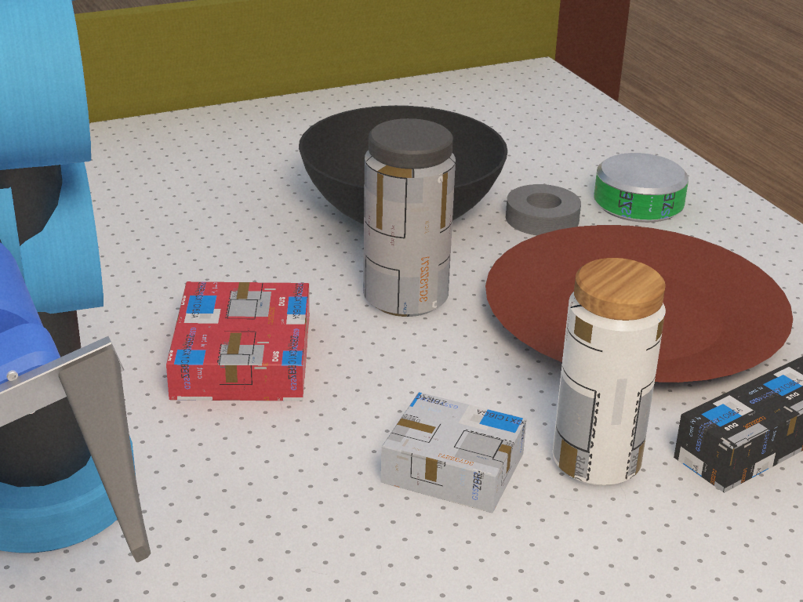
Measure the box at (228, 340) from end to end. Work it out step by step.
Physical size ≈ 9.8 cm
Opposite edges: (172, 340), (307, 342)
Size in the image = √((307 - 172)² + (342 - 340)²) = 135 px
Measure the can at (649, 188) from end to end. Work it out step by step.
Physical size ≈ 8.4 cm
Opposite edges: (595, 182), (686, 193)
Size in the image = √((686 - 595)² + (193 - 182)²) = 92 px
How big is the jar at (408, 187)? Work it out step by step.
Physical size ≈ 15.6 cm
Opposite edges: (407, 316), (410, 118)
Size in the image = √((410 - 407)² + (316 - 118)²) = 198 px
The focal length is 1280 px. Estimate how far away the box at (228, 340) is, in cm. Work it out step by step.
Distance = focal length × physical size / size in the image = 1280 × 9.8 / 135 = 92.9 cm
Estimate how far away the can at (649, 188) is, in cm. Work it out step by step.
Distance = focal length × physical size / size in the image = 1280 × 8.4 / 92 = 116.9 cm
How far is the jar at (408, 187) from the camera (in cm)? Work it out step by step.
Distance = focal length × physical size / size in the image = 1280 × 15.6 / 198 = 100.8 cm
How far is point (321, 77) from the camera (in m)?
1.44
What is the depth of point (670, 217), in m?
1.18
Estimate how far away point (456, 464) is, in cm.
81.9
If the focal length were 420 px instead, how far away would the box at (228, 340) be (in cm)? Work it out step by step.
Distance = focal length × physical size / size in the image = 420 × 9.8 / 135 = 30.5 cm
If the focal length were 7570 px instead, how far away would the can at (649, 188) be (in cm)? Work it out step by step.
Distance = focal length × physical size / size in the image = 7570 × 8.4 / 92 = 691.2 cm
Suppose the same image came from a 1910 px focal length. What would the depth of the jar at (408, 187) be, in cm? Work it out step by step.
Distance = focal length × physical size / size in the image = 1910 × 15.6 / 198 = 150.5 cm
